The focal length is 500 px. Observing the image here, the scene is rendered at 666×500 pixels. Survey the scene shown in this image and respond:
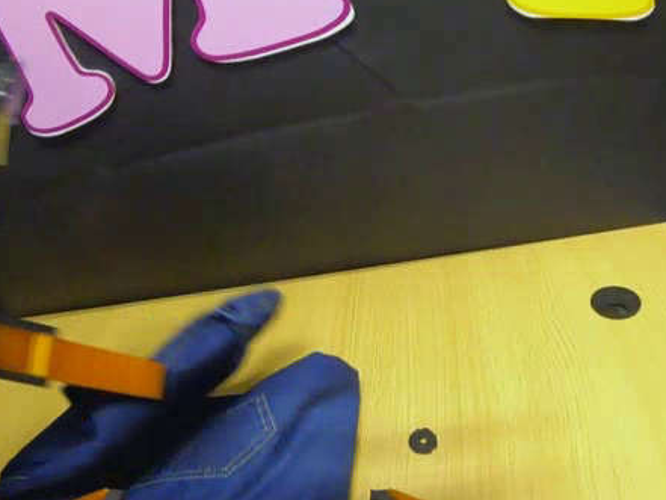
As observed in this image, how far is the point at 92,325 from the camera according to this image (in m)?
0.664

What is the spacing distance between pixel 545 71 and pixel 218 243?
42.2cm

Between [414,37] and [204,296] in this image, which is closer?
[414,37]

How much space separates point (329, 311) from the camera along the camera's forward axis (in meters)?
0.550

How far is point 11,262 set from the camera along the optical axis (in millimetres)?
591

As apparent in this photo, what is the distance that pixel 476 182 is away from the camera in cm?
49.4

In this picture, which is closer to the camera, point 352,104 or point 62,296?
point 352,104

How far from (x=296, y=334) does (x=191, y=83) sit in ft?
1.053

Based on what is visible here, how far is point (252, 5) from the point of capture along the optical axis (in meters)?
0.381

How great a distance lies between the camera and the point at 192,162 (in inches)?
18.97

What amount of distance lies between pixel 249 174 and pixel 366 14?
0.724 feet

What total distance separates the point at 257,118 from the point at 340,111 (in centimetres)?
8.0

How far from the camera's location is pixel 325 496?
308mm

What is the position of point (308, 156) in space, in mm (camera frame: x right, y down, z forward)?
(-22, -107, 479)

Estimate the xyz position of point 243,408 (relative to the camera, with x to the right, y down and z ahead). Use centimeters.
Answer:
(-6.9, 14.5, 36.5)

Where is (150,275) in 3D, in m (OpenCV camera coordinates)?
(-0.237, 0.036, 0.598)

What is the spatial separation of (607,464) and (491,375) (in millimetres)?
144

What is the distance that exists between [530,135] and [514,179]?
0.193 ft

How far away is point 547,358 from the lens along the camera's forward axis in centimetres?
40.1

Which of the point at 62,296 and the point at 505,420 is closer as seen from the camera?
the point at 505,420

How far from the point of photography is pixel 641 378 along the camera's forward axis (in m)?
0.346
